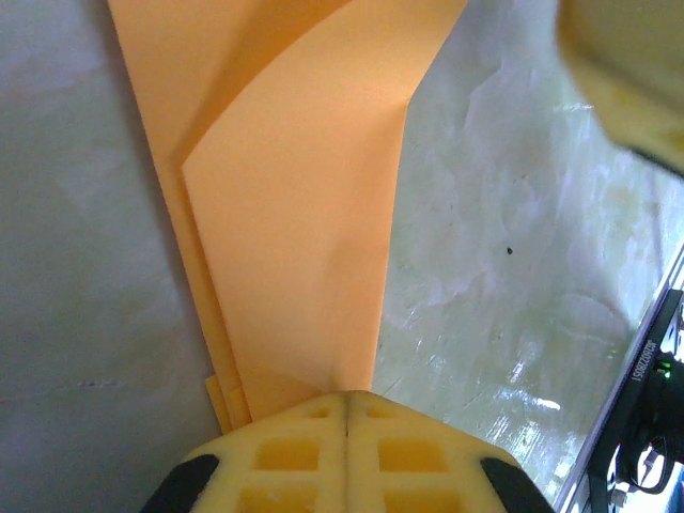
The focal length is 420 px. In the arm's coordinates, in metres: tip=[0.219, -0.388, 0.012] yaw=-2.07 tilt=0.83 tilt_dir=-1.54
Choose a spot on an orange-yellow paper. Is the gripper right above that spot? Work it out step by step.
Orange-yellow paper: at (274, 100)
Where the gripper would land: (346, 387)
Offset right in the image ≈ -0.022 m
Offset up in the image ≈ 0.059 m
Image right, in the arm's axes = (cos(yaw), sin(yaw)) = (cos(-2.07), sin(-2.07)) = (-0.479, -0.878)
Image up, in the arm's axes = (-sin(yaw), cos(yaw)) = (0.878, -0.479)
Move = offset right × image right + offset up × image up = -0.022 × (-0.479, -0.878) + 0.059 × (0.878, -0.479) = (0.062, -0.009) m
New position = tip + move = (0.219, -0.388) + (0.062, -0.009) = (0.281, -0.397) m
Distance to move = √(0.062² + (-0.009)²) = 0.063 m
Lined up (within 0.02 m)? 0.063 ≥ 0.02, so no
